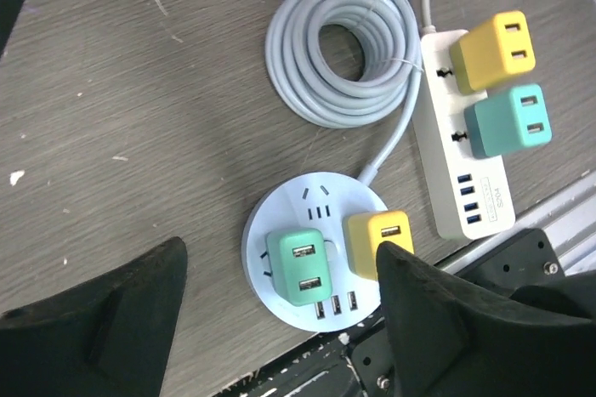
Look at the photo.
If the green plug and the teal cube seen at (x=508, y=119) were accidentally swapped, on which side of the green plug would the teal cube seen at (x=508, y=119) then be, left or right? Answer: left
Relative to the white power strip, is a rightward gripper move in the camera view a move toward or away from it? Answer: toward
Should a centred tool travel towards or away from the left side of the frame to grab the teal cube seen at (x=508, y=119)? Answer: away from
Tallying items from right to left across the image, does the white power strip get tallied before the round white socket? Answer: yes
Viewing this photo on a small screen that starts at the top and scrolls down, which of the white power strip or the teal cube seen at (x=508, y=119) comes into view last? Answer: the white power strip
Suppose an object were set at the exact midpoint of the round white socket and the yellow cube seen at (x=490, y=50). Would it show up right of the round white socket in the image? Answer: yes
